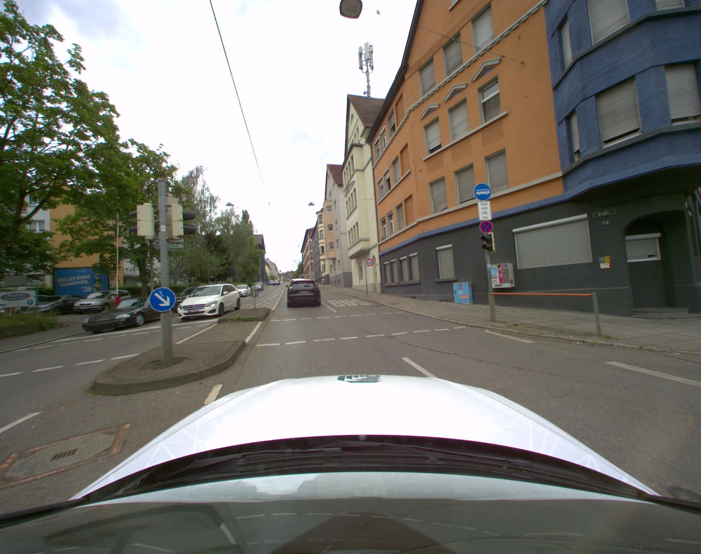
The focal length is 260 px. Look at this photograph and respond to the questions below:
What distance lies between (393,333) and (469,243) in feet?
25.2

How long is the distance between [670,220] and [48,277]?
4517cm

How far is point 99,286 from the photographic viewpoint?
22.6 m

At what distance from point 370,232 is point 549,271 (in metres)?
16.0

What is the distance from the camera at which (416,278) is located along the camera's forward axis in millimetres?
16733

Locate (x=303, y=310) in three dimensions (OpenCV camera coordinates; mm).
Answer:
(-2743, 1814, 13887)

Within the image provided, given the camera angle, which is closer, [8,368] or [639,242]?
[8,368]

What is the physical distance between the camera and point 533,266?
10776 millimetres

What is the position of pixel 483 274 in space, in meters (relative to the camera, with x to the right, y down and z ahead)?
(6.01, -0.02, 12.32)

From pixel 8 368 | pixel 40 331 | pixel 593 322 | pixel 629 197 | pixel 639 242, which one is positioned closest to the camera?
pixel 8 368

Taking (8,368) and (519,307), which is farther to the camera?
(519,307)

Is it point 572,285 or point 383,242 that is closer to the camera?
point 572,285

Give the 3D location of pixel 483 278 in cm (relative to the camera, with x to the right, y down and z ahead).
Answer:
(601, 16, 1230)

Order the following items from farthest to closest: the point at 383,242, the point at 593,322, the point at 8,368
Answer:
the point at 383,242, the point at 593,322, the point at 8,368

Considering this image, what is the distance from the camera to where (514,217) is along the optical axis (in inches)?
439

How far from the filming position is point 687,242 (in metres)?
8.23

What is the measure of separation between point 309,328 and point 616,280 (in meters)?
10.2

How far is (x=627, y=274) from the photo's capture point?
8.46 meters

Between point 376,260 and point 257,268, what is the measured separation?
59.2 meters

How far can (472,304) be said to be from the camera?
12.2 meters

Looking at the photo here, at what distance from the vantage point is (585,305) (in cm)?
926

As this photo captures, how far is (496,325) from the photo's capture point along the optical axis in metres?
7.81

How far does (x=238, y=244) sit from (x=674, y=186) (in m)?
58.9
